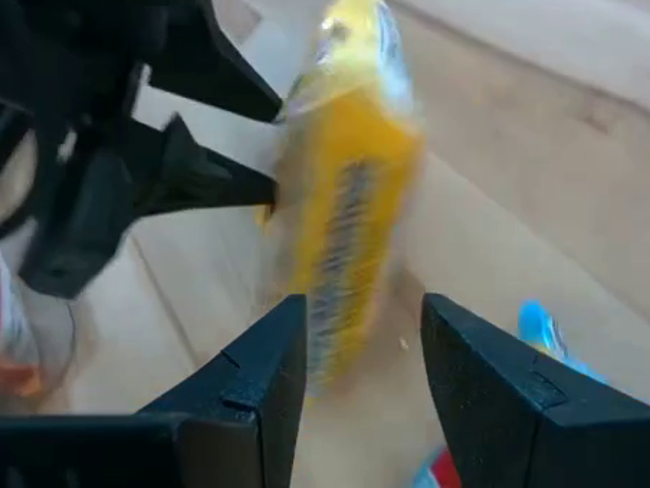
measured depth of the spot at [378, 210]: 17 centimeters
nearest pick (the spot at [481, 395], the spot at [412, 347]): the spot at [481, 395]
farther from camera (the spot at [322, 356] vs the spot at [262, 101]): the spot at [262, 101]
direct distance the spot at [378, 210]–the spot at [446, 271]: 4 centimeters
the spot at [446, 271] camera depth: 19 centimeters
the spot at [84, 64] depth from viewpoint: 16 centimeters
